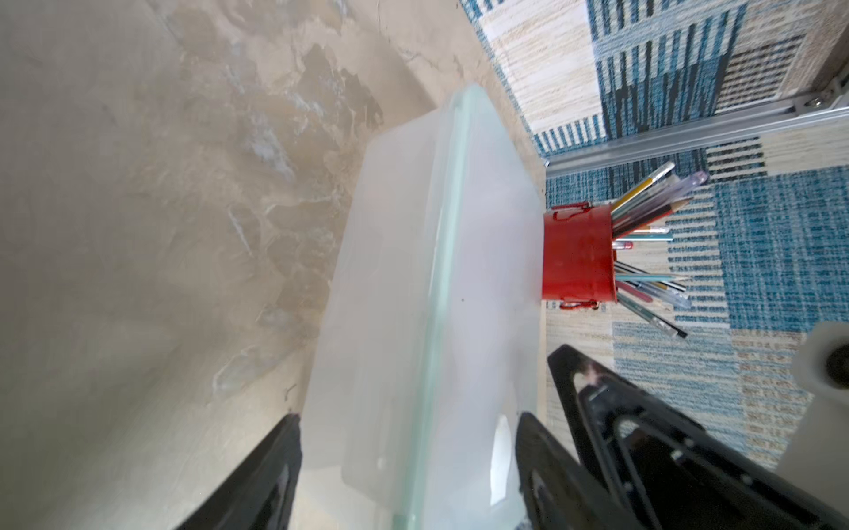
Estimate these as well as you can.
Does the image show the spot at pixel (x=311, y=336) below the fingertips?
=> No.
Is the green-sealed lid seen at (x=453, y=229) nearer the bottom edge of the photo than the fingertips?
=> No.
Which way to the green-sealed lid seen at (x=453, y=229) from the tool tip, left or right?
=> It's right for the green-sealed lid seen at (x=453, y=229).
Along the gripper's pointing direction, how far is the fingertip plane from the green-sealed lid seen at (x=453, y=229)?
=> 46 millimetres more.
